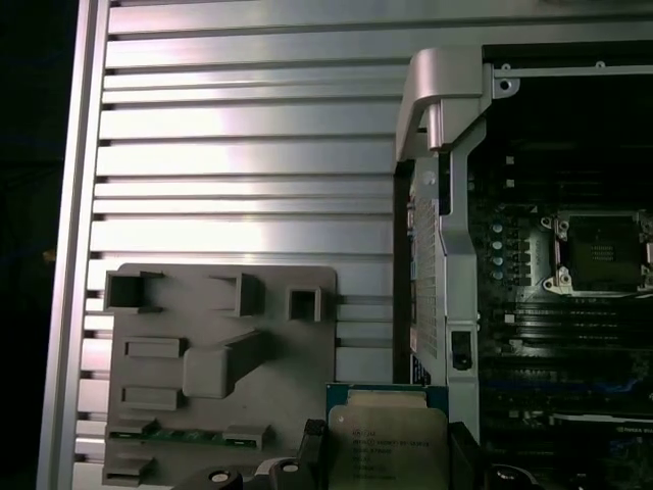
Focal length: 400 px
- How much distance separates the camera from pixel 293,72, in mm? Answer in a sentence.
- Relative to the camera, pixel 293,72 sits at a depth of 412 mm.
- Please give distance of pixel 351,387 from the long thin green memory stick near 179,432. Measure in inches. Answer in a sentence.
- A string stretched from pixel 351,387 to the long thin green memory stick near 179,432 would measure 11.8 in.
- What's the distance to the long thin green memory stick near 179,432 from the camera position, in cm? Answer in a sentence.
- The z-distance from the camera to the long thin green memory stick near 179,432 is 37.1 cm.
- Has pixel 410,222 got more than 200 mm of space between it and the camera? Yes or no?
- yes
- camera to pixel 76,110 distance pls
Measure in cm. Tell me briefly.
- Pixel 76,110 has a depth from the camera of 42.9 cm.
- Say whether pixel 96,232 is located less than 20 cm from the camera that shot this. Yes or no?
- no
